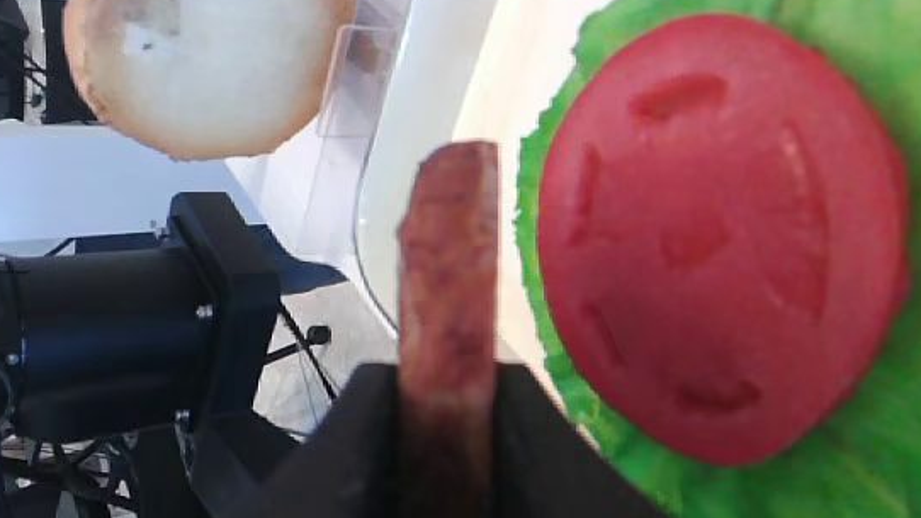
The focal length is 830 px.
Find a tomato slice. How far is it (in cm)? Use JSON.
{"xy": [723, 226], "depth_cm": 15.4}
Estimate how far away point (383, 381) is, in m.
0.111
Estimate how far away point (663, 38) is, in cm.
16.3
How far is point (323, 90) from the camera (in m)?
0.281
